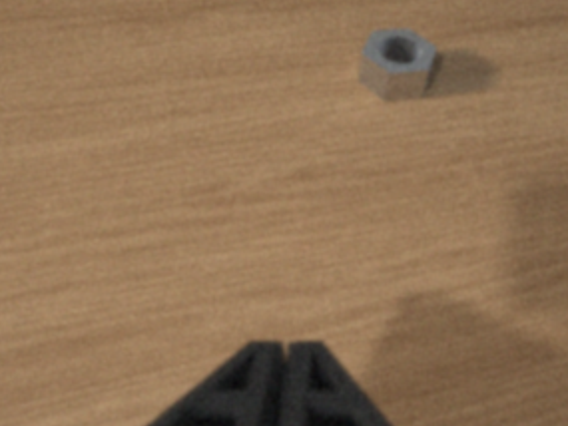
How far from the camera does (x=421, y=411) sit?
0.626ft

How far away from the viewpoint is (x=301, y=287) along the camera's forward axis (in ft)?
0.723

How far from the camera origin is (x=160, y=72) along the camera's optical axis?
0.970 feet

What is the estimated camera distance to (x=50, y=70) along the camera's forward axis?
0.969 feet

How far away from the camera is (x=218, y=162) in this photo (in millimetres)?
260

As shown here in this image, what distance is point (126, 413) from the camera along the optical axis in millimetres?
192

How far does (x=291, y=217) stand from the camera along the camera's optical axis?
0.790 ft

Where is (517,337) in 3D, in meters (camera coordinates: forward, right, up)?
(0.207, 0.083, -0.044)

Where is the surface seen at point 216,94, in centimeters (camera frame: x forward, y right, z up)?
(28.6, -3.1, 5.5)

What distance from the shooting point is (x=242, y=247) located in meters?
0.232

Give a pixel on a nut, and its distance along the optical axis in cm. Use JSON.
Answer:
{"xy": [397, 76], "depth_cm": 27.3}
